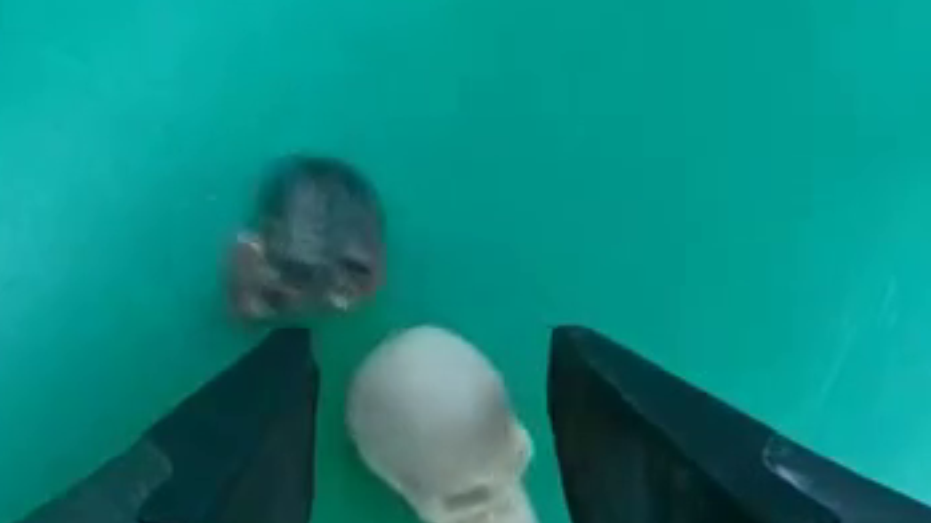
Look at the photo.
### What's the distance from the claw tips to the dark trinket in centimeters?
Around 2.3 cm, I'd say.

### how much to move the arm left or right and up or down so it lines up with the white skull
In centimeters, please.
The move is 0.1 cm right and 0.6 cm down.

### So how far away from us is the white skull in this picture in centimeters?
Its depth is about 10.4 cm.

